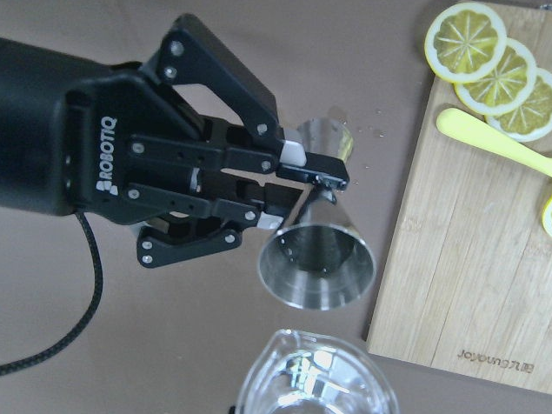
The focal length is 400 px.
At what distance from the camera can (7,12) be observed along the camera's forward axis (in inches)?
15.26

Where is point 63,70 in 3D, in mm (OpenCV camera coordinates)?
(-88, -57, 167)

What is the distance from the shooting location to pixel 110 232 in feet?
1.433

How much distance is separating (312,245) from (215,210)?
0.056 m

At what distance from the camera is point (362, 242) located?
15.5 centimetres

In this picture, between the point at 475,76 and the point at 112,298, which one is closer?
the point at 475,76

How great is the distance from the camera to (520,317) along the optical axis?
371mm

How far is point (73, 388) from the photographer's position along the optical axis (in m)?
0.511

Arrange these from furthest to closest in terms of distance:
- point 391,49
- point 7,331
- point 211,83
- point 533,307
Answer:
1. point 7,331
2. point 533,307
3. point 391,49
4. point 211,83

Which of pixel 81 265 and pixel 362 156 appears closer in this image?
pixel 362 156

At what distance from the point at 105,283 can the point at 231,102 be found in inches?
14.20

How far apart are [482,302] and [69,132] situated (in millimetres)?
366

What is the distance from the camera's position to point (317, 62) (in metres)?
0.355

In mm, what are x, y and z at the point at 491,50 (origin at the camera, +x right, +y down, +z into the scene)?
(165, -120, 306)

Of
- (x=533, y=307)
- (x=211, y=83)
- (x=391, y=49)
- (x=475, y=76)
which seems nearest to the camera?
(x=211, y=83)

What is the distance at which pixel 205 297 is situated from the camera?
17.39 inches

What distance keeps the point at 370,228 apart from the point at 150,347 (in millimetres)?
291

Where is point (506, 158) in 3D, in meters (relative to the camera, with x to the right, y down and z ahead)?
(0.192, -0.040, 0.335)

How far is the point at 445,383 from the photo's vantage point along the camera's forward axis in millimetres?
423

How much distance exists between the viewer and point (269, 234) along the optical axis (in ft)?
1.337

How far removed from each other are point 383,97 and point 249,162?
209 mm

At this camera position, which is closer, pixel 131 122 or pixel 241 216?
pixel 131 122

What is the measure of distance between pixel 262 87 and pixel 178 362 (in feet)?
1.270
